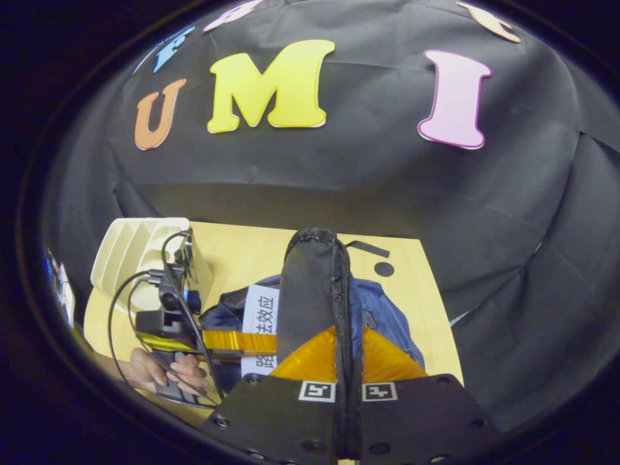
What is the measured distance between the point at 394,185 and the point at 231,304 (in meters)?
0.516

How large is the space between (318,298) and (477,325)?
94.1 cm

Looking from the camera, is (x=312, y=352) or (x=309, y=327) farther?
(x=309, y=327)

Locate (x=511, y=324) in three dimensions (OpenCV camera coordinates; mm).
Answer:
(750, 382, 452)

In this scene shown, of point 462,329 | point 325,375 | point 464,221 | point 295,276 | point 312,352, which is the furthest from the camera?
point 462,329

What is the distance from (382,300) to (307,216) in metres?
0.365

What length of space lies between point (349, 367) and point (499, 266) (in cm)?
76.6

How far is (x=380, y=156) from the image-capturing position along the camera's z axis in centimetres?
48.3

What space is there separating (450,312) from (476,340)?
0.213 metres

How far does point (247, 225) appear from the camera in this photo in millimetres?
743

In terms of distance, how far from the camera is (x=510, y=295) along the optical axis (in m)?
0.496

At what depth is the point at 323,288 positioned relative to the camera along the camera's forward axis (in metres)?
0.150

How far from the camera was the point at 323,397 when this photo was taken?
0.055 meters

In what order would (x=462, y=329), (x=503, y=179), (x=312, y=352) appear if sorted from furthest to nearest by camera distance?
(x=462, y=329) → (x=503, y=179) → (x=312, y=352)

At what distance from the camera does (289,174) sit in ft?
1.879

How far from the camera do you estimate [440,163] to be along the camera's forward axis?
443 millimetres

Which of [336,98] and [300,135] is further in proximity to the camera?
[300,135]

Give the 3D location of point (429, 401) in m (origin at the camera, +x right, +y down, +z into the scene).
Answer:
(0.039, 0.067, 0.042)

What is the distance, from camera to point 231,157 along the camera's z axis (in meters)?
0.577

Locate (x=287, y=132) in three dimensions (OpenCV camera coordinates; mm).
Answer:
(-70, -298, 502)

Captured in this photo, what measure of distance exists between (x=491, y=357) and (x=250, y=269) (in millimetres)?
1030

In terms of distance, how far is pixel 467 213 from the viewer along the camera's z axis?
1.613 feet

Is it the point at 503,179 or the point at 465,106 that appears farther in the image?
the point at 503,179
